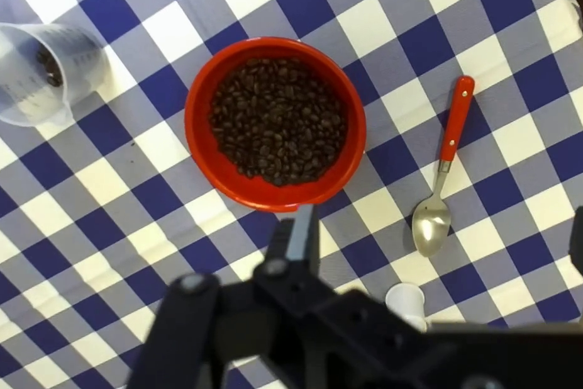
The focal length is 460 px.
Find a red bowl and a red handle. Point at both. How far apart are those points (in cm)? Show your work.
Red bowl: at (257, 194), depth ≈ 45.7 cm
Red handle: at (464, 87), depth ≈ 44.7 cm
Gap across the image ≈ 22.8 cm
Depth gap = 45.7 - 44.7 = 1.0 cm
Straight-line distance = √(gap across the image² + depth gap²) = √(22.8² + 1.0²) = 22.8 cm
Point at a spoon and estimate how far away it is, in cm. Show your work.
Position in the image: (430, 214)
Edges: (420, 253), (473, 92)
Size in pixels = √((473 - 420)² + (253 - 92)²) = 169 px
Physical size ≈ 17.8 cm
Depth = focal length · physical size / size in pixels = 460 · 17.8 / 169 = 48.4 cm
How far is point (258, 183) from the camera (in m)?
0.472
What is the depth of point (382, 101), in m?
0.466
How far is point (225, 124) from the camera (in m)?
0.448
